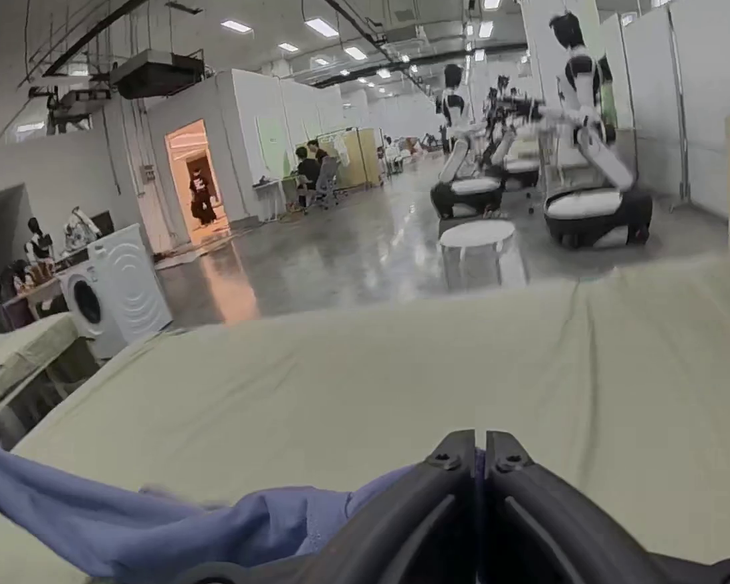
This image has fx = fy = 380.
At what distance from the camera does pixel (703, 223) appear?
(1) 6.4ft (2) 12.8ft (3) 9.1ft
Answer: 1
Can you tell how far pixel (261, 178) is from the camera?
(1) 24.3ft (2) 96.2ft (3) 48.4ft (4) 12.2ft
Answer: 1
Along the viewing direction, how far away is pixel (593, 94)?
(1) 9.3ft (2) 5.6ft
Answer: 2
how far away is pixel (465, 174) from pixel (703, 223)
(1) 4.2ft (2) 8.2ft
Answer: 2
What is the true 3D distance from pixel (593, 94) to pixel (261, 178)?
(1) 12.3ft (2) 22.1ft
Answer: 2
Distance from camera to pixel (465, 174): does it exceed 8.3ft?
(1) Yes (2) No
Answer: 1
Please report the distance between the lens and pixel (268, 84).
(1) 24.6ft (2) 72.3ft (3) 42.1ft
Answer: 1
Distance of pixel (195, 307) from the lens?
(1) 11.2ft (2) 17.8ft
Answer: 1
